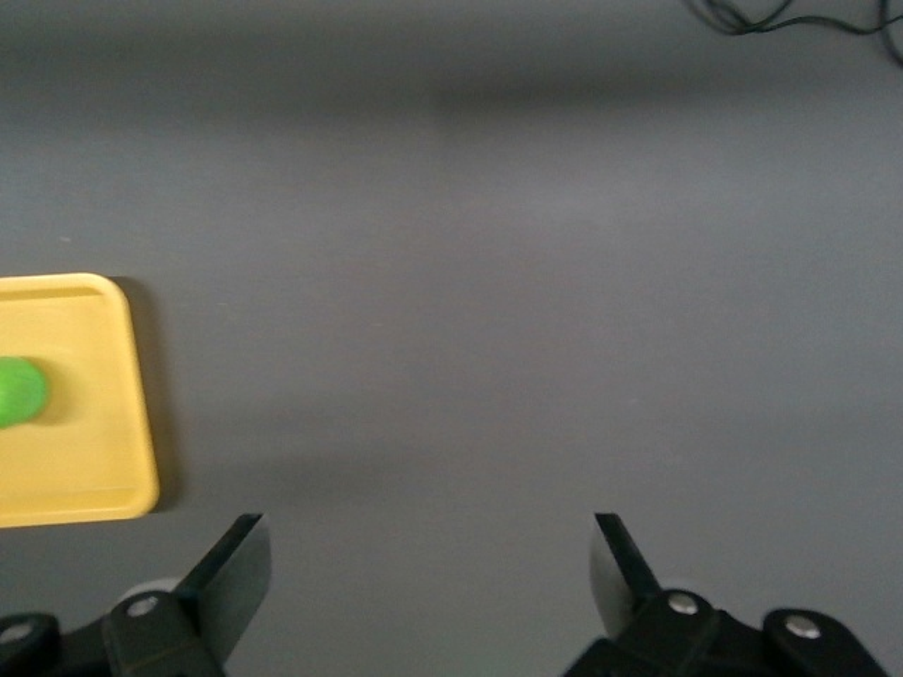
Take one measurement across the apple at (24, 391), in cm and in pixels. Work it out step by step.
True size ~ 6.7 cm
Endpoints: (24, 358), (24, 422)
Size in pixels = 422 - 358 = 64 px
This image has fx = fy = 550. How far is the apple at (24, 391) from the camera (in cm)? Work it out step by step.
Depth = focal length * true size / size in pixels = 550 * 6.7 / 64 = 57.6 cm
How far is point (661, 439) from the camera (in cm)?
60.6
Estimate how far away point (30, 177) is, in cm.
54.6
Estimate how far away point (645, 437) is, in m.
0.605
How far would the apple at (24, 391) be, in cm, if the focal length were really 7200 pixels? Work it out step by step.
Depth = focal length * true size / size in pixels = 7200 * 6.7 / 64 = 753.8 cm
